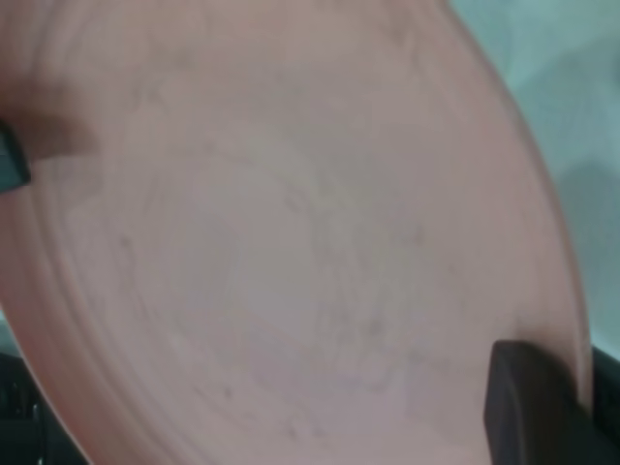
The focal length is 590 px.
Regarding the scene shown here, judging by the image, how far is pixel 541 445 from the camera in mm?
87

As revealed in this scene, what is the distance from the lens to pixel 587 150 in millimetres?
249

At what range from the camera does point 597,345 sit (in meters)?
0.239

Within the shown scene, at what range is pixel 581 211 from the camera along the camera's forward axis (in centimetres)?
24.9

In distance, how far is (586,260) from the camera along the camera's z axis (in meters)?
0.246

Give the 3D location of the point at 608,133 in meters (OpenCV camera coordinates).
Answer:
(0.123, -0.042, 0.241)

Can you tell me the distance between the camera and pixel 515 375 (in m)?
0.106

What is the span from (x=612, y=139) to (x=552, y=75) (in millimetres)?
45

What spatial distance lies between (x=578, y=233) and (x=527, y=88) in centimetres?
7.4

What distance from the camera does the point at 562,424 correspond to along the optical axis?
92 mm

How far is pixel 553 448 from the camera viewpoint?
0.086 metres

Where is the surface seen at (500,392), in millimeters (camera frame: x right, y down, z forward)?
(35, 28, 106)

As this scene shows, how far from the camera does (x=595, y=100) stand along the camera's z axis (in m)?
0.248

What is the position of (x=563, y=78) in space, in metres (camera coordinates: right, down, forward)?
(0.114, -0.070, 0.262)

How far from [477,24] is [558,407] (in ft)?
0.839
